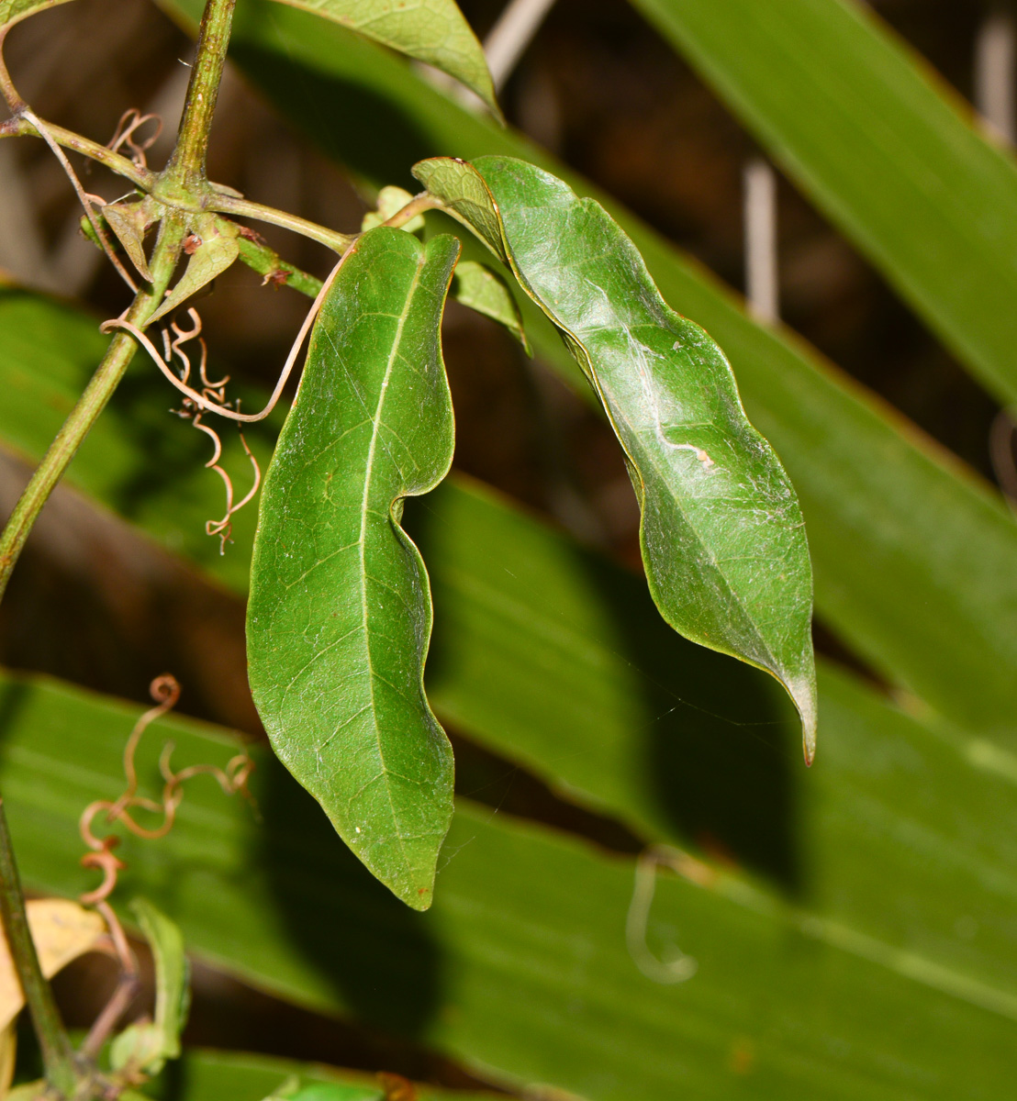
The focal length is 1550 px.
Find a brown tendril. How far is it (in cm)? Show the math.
Location: (146, 804)
Edges: (82, 901), (179, 684)
Span in pixels = √((179 − 82)² + (901 − 684)²) = 238 px
Physical span ≈ 2.6 cm
Depth = focal length × physical span ÷ span in pixels = 1550 × 2.6 ÷ 238 = 16.9 cm
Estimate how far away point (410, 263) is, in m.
0.113
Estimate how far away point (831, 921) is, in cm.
23.4
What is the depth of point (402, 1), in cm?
12.6
